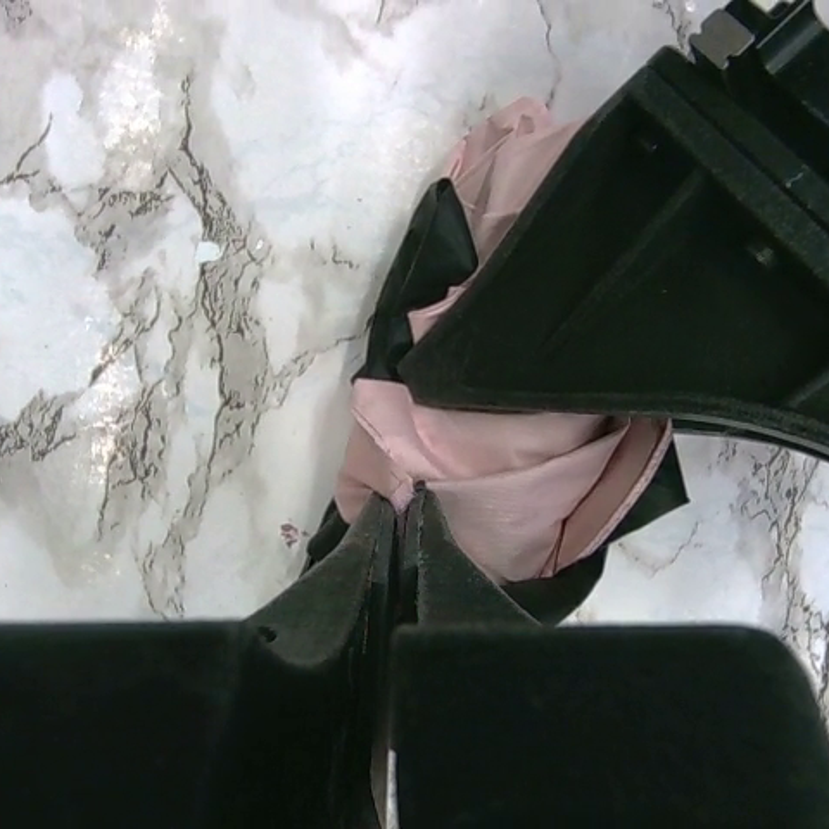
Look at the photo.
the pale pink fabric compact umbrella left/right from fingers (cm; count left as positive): -3
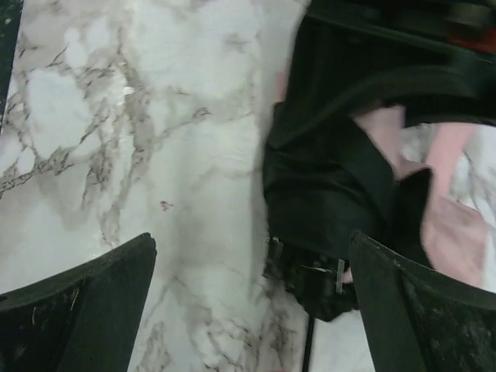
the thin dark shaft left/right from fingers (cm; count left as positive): -4
